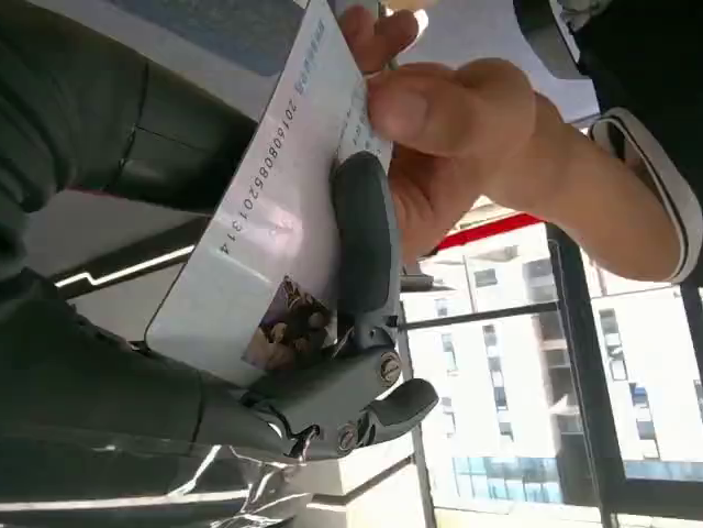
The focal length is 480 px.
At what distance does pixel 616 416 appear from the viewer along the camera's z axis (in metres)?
3.116

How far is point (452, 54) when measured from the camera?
7.078 feet

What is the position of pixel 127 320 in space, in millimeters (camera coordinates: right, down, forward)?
(-2292, 581, 4867)

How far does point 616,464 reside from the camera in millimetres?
3050

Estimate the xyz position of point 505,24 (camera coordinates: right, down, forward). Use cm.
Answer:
(64.8, -100.5, 198.7)

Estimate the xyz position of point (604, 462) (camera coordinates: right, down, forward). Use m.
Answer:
(1.673, 1.312, 3.089)

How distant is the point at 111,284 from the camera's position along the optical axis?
5.076m

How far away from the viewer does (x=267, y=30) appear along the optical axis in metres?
1.776

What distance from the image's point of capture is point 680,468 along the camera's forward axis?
290.1 centimetres

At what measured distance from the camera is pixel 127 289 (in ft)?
16.078

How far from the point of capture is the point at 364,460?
3.464m

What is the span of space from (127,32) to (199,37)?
0.800 feet

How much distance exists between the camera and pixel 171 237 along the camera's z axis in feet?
14.901
